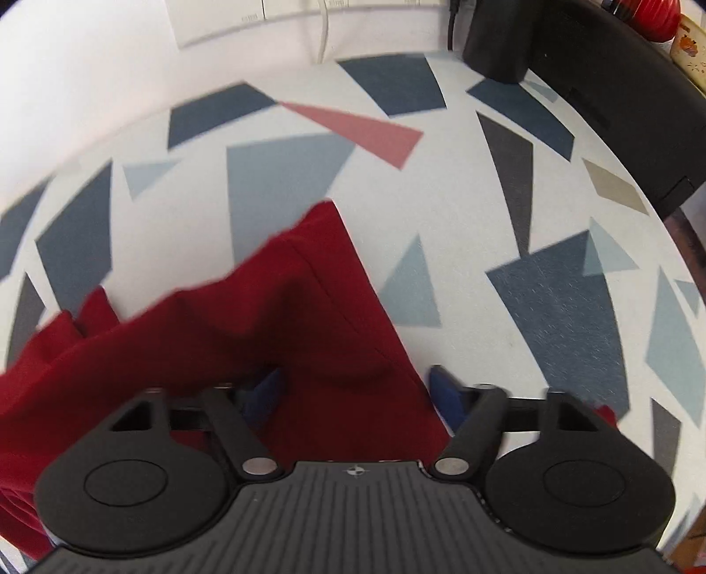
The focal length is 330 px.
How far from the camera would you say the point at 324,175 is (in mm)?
222

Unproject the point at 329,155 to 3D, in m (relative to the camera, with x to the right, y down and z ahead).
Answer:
(-0.019, -0.101, 0.230)

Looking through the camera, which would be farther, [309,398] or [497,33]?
[497,33]

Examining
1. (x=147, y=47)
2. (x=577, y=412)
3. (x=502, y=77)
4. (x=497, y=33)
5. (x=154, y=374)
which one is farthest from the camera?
(x=502, y=77)

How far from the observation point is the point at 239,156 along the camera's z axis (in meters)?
0.228

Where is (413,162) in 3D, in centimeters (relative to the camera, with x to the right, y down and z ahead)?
(4.4, -9.6, 23.1)

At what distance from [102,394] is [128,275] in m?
0.098

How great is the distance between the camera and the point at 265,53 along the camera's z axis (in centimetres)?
26.1

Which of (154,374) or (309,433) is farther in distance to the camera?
(309,433)

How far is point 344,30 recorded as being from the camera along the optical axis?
267mm

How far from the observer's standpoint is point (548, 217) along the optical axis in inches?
8.66

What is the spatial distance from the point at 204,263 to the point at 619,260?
0.318 m

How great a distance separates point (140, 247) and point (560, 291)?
29.6 centimetres

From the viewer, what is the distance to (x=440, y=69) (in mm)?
293

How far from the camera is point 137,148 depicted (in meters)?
0.235

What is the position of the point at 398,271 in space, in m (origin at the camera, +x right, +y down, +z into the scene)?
(0.026, -0.012, 0.195)

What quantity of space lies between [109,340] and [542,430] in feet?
0.553

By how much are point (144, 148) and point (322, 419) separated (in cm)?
27.4

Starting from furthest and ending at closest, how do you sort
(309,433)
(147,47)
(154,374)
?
(147,47), (309,433), (154,374)

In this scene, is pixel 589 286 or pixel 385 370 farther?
pixel 589 286

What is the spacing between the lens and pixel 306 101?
25.7cm

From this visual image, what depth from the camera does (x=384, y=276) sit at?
194 mm

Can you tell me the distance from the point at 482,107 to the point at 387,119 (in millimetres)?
105
